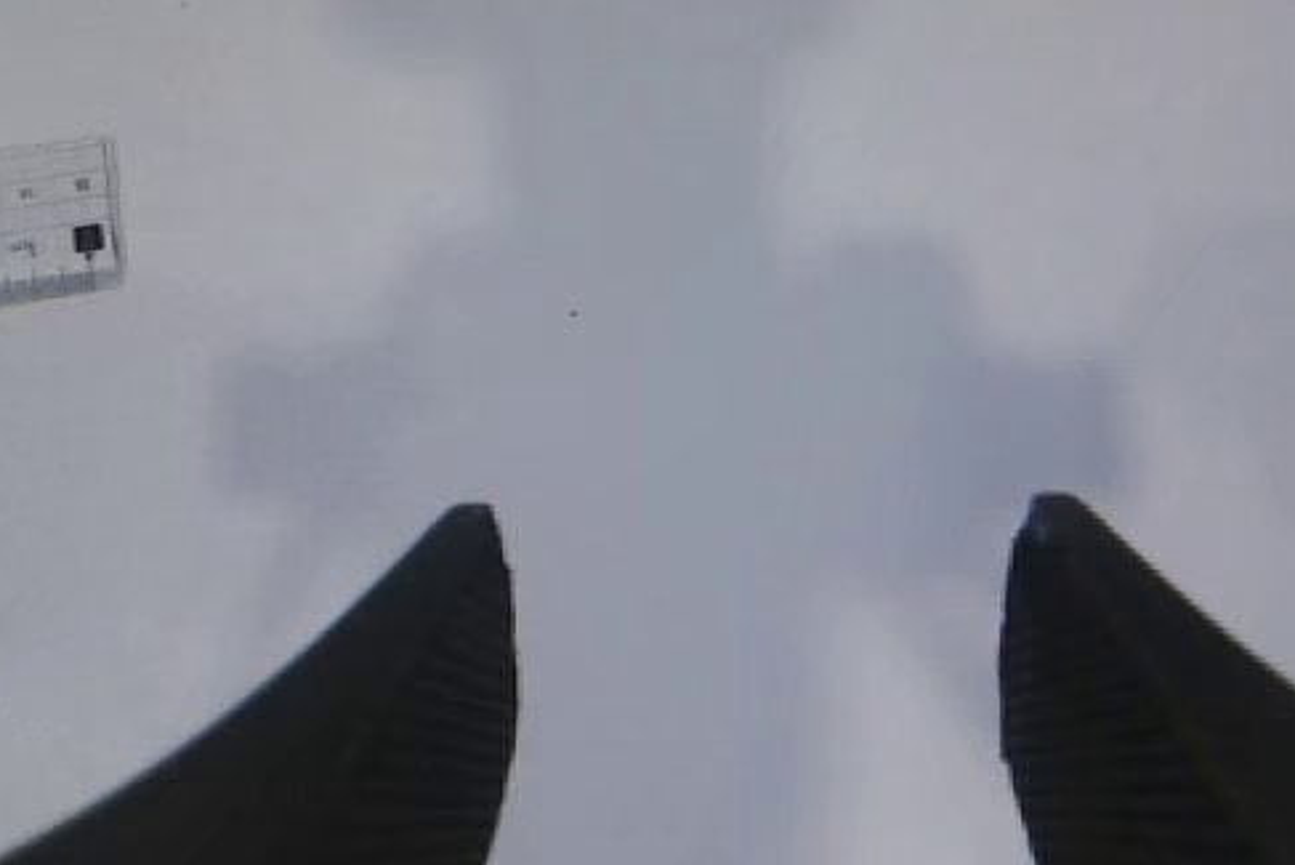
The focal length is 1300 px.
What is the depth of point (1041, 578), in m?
0.104
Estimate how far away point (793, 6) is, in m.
0.250
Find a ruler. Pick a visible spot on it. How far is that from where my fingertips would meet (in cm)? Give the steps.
Where the fingertips would meet: at (748, 538), depth ~ 12.1 cm
Ruler: at (6, 227), depth ~ 24.9 cm
Forward = object depth - fingertip depth = 24.9 - 12.1 = 12.8 cm
Right of the fingertips ~ -14.2 cm
Down from the fingertips ~ -3.2 cm
Distance = sqrt(forward**2 + right**2 + down**2) = sqrt(12.8**2 + (-14.2)**2 + (-3.2)**2) = 19.4 cm
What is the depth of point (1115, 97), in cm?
24.3
